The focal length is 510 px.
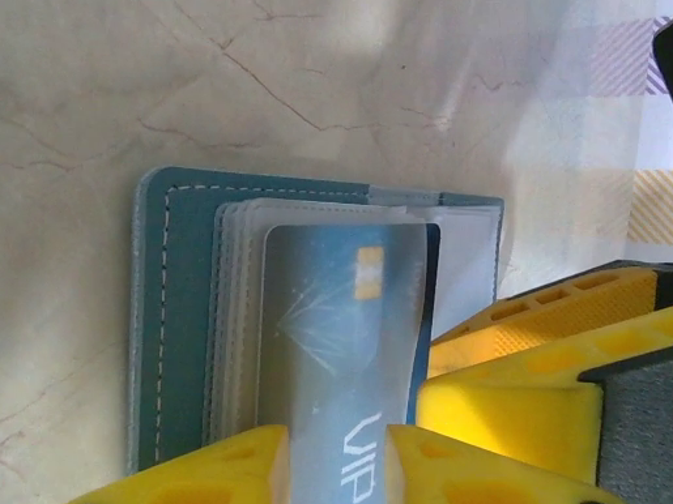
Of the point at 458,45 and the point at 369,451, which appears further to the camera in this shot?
the point at 458,45

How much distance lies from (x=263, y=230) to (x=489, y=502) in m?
0.054

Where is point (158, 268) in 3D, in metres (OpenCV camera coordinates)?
(-0.028, 0.003, 0.080)

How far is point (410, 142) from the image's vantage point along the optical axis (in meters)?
0.148

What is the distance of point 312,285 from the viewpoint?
3.86 inches

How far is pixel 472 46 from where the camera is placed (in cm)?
17.4

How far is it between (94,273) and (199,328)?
0.020 m

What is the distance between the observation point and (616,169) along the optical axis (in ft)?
1.485

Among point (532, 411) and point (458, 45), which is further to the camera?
point (458, 45)

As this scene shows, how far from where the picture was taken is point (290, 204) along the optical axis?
93mm

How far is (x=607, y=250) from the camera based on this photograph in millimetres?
464

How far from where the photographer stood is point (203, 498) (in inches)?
2.73

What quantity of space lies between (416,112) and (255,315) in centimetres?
8.6

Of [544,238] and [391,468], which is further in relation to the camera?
[544,238]

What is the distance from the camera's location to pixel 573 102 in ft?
0.973

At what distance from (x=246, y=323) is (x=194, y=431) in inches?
0.83

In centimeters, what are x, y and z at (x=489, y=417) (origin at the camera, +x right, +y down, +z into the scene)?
(2.8, 3.0, 9.4)

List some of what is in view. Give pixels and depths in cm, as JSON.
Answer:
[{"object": "grey-blue credit card", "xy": [340, 336], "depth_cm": 10.6}]
